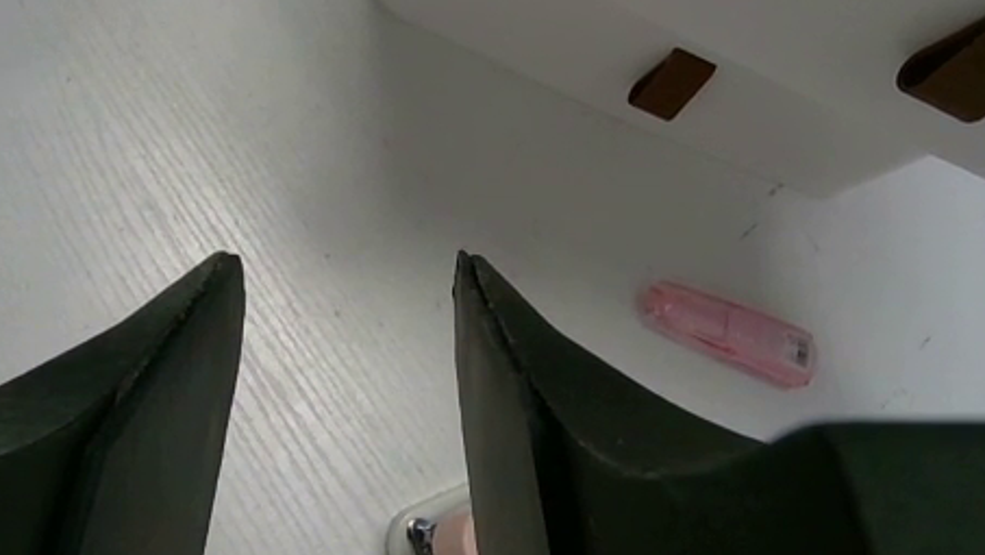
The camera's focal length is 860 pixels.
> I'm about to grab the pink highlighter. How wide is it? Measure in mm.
around 26 mm
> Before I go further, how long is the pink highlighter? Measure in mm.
around 85 mm
